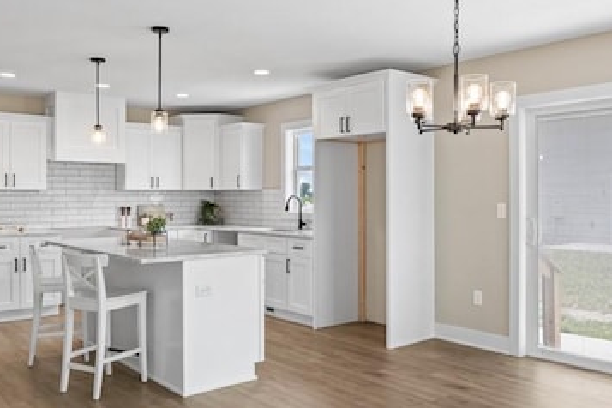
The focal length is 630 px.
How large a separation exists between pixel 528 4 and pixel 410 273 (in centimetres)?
249

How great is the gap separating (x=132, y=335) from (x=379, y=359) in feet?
6.33

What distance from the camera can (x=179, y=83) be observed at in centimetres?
642

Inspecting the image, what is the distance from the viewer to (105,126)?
7192mm

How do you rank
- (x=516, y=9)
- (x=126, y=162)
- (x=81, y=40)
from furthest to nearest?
(x=126, y=162), (x=81, y=40), (x=516, y=9)

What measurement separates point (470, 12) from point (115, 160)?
471cm

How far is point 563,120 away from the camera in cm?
486

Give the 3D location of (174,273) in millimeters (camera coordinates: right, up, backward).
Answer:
(-881, -463, -4226)

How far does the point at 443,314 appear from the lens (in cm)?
567

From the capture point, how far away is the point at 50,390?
13.9 ft

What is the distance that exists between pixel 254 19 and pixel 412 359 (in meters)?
2.83

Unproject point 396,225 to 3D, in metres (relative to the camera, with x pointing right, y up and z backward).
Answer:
(0.77, -0.18, -5.36)

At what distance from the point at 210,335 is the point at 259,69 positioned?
8.55ft

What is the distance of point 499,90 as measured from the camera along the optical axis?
326cm

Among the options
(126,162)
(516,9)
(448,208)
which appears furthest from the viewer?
(126,162)

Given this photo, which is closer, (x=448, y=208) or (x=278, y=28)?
(x=278, y=28)

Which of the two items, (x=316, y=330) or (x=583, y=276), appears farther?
(x=316, y=330)

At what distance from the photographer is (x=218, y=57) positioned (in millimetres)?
5282

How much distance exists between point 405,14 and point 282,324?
3.45m

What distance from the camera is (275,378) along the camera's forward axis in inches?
177

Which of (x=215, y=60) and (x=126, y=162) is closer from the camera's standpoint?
(x=215, y=60)

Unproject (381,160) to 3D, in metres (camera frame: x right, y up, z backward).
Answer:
(0.76, 0.44, -6.38)

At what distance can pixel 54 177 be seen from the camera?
7.53 meters
